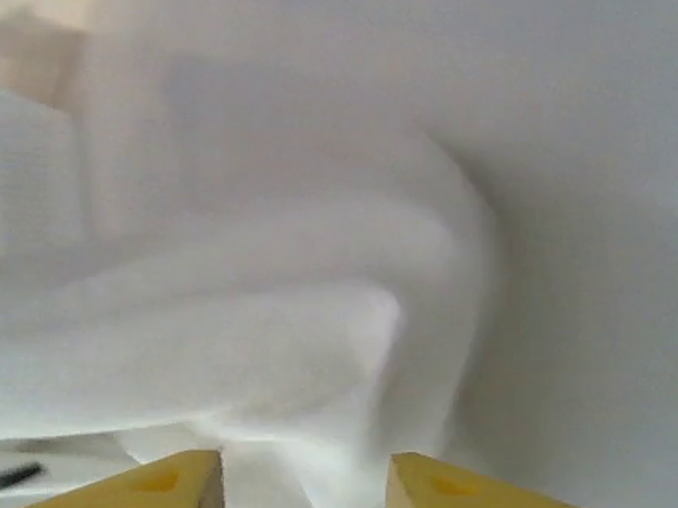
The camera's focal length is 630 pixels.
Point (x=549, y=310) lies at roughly 22.3 cm from the camera.
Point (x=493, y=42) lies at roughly 23.9 cm from the camera.
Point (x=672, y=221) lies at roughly 18.9 cm from the camera.
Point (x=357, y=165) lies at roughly 30.6 cm from the camera.
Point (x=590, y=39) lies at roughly 20.7 cm from the camera.
